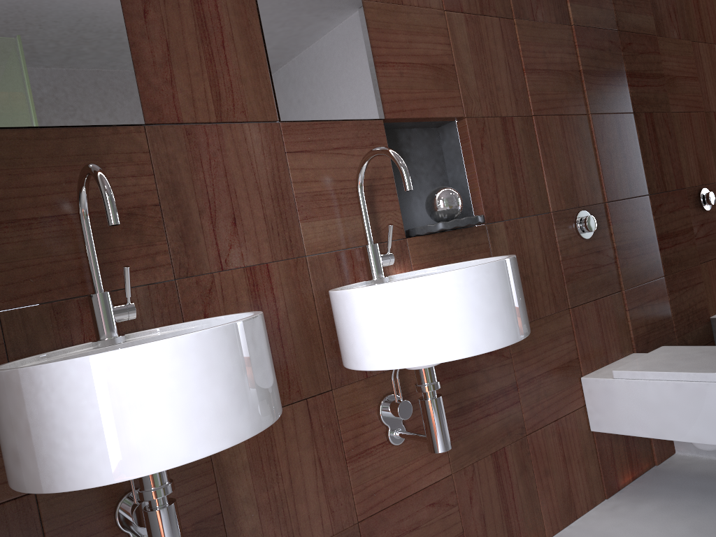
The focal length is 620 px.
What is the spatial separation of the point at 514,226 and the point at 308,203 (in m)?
0.74

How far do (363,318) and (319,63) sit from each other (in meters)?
0.68

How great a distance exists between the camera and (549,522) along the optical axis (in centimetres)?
185

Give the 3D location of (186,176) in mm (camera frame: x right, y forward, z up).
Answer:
(-357, 1291, 191)

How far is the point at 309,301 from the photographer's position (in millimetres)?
1435

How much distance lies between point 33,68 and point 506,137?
1311 mm

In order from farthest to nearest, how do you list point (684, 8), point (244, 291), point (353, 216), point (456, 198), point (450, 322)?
point (684, 8) > point (456, 198) > point (353, 216) > point (244, 291) > point (450, 322)

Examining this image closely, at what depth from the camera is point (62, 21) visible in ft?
3.85

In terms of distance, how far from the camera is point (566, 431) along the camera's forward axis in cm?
194

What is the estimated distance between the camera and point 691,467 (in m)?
2.14

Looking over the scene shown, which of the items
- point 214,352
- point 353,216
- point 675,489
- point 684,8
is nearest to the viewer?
point 214,352

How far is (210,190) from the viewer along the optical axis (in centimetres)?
132

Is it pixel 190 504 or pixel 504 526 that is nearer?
pixel 190 504

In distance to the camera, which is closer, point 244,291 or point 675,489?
point 244,291

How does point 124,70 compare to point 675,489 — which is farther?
point 675,489

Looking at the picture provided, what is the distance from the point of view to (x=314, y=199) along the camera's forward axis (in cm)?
147

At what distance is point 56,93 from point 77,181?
166mm

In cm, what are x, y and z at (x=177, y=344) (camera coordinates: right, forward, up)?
(-24, 82, -10)

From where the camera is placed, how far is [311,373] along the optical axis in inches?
55.8

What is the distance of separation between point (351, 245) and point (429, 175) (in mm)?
471

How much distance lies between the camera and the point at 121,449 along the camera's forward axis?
0.79 meters

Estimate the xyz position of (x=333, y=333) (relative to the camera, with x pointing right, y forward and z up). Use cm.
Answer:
(-6, 146, -15)

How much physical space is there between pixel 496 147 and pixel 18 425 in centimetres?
149
